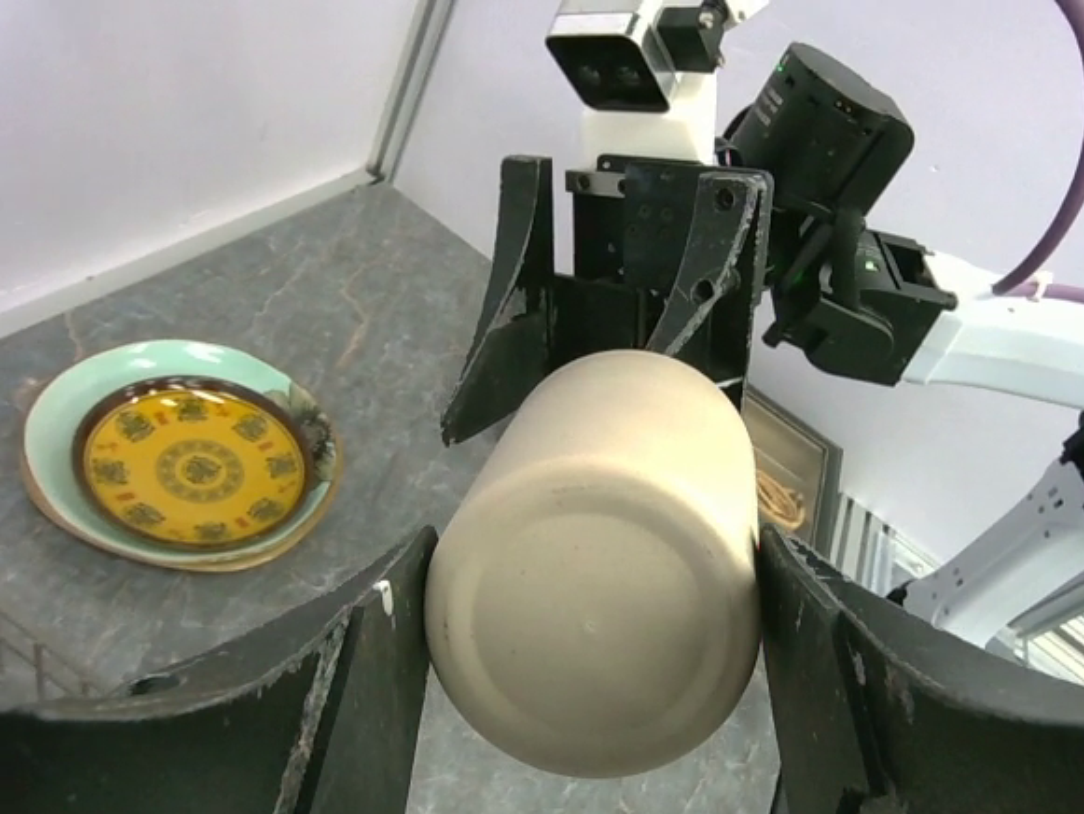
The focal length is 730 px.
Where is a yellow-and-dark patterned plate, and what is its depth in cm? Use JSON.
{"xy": [187, 462], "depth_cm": 51.8}
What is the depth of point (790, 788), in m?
0.120
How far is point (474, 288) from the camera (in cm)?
84.9
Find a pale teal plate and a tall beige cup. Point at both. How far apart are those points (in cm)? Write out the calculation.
Pale teal plate: pixel (55, 402), depth ≈ 48.7 cm
Tall beige cup: pixel (597, 617), depth ≈ 12.8 cm
Difference in the image plane ≈ 37.6 cm
Depth difference = 48.7 − 12.8 = 35.9 cm
Total distance = √(difference in the image plane² + depth difference²) = √(37.6² + 35.9²) = 52.0 cm
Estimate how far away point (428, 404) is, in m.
0.703
